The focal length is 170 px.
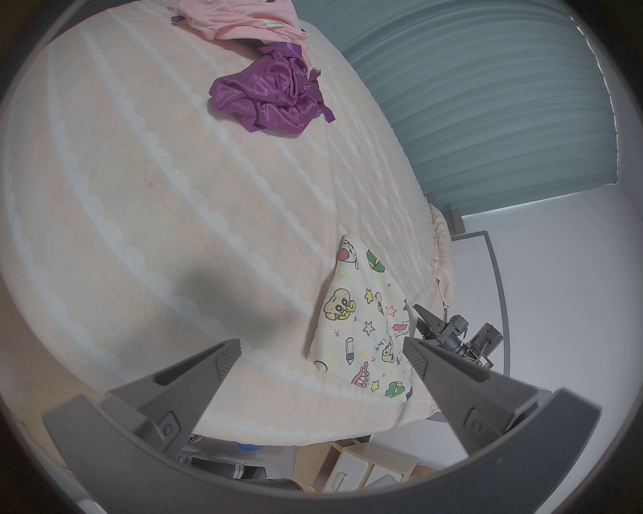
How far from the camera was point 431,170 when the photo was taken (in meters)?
1.290

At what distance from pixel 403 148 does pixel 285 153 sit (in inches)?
57.73

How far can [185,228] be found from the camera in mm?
128

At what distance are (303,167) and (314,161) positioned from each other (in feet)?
0.112

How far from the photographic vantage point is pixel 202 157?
5.64 inches

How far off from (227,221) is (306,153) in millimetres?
185

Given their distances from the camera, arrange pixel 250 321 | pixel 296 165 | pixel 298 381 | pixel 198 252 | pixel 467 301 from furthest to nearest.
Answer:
pixel 467 301, pixel 296 165, pixel 298 381, pixel 250 321, pixel 198 252

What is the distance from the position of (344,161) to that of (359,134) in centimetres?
20.1

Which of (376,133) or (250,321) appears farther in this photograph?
(376,133)

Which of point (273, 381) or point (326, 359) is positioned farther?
point (326, 359)

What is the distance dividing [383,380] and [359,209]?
1.088 ft

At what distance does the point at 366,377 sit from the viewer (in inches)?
9.12

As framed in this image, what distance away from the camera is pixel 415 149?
119.5 centimetres

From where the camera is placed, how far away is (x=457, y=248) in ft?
4.188

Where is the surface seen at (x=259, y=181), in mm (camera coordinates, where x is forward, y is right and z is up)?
(192, -73, 90)

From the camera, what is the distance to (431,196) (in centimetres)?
150.3

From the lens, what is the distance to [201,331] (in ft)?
0.406

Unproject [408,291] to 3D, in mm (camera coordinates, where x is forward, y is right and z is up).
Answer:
(499, 273, -109)

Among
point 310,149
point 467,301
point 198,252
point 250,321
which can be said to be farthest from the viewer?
point 467,301

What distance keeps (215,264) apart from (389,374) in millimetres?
323

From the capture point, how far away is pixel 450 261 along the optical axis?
3.042 ft

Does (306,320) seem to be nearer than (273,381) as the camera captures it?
No

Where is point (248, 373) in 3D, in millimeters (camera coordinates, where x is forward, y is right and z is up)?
(144, -71, -115)
